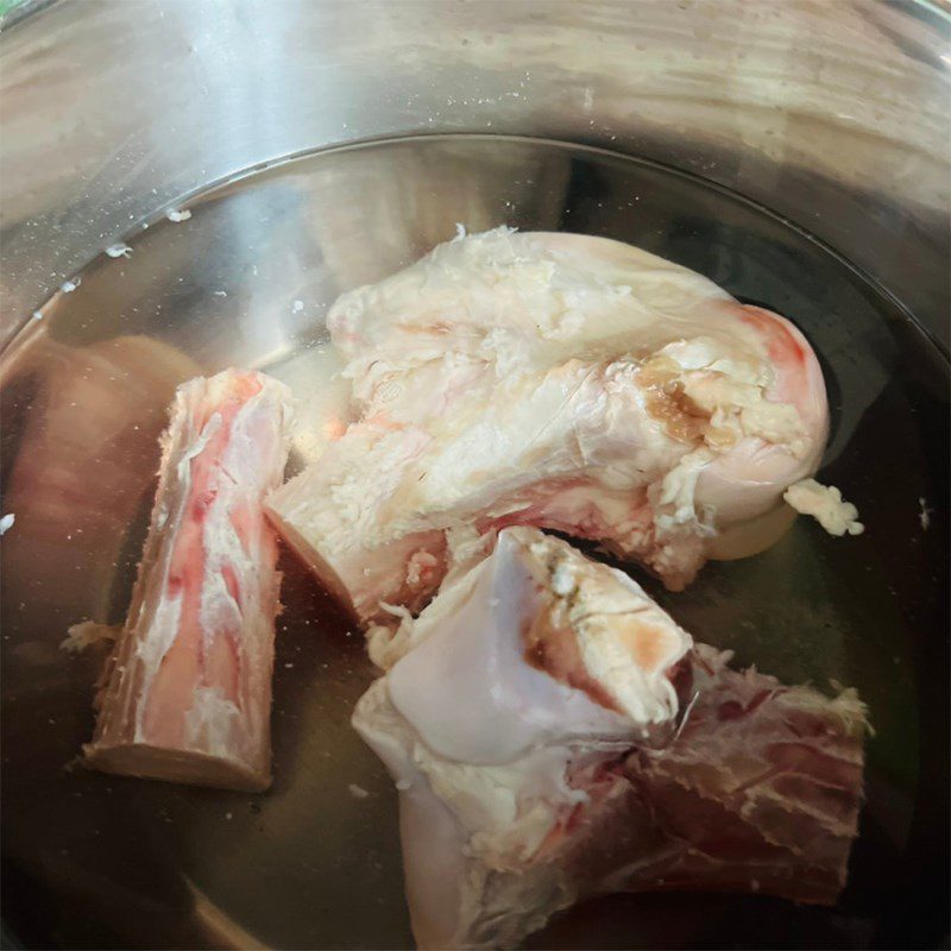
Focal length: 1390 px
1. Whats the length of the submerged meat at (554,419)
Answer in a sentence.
I'd guess 16.9 cm.
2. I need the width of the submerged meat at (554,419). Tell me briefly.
Just about 8.9 cm.
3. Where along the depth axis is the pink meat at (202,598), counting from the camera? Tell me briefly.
Depth: 40.5 cm.
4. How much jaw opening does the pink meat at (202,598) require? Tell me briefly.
4.1 cm, roughly.
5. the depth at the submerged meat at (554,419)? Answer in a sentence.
I'd say 40.7 cm.
